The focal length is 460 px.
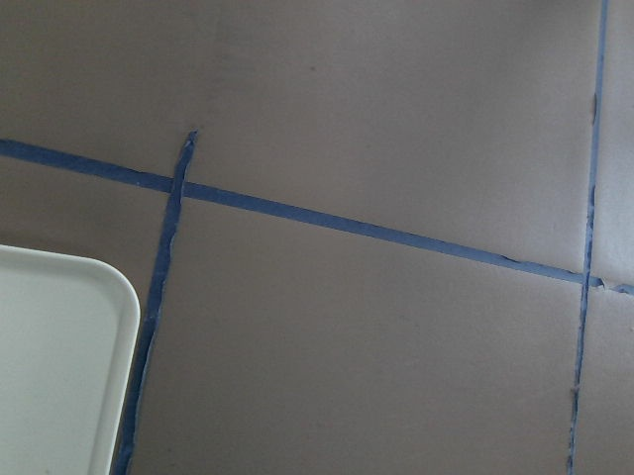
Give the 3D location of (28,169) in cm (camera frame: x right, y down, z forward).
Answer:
(-16.7, -4.1, 26.5)

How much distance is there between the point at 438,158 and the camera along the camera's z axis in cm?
38.9

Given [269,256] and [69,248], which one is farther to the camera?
[269,256]

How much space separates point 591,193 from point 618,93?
0.124 meters

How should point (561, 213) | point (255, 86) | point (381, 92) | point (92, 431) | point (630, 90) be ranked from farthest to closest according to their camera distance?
point (630, 90), point (561, 213), point (381, 92), point (255, 86), point (92, 431)

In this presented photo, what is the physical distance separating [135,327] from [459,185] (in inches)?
10.99

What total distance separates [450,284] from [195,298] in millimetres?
210

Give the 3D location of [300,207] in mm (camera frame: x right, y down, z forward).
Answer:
(-12, -24, 334)

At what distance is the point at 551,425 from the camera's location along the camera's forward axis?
0.427 meters

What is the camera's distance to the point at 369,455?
0.347 m

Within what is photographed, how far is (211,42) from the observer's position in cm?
31.4

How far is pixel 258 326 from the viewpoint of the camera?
316 mm

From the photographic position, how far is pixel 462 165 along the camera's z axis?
400 millimetres

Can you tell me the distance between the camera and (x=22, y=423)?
254 mm

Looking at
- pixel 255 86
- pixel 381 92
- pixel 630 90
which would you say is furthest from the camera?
pixel 630 90

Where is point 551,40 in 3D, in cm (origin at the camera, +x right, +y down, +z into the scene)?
(23.2, -19.9, 45.6)

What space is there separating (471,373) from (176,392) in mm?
241

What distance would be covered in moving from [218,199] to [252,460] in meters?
0.177

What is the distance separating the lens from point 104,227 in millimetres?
280

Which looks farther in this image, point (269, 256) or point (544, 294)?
point (544, 294)

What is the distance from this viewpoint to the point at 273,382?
31.9 cm

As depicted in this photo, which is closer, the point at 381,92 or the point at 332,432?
the point at 332,432

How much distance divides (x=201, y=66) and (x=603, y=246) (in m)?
0.424
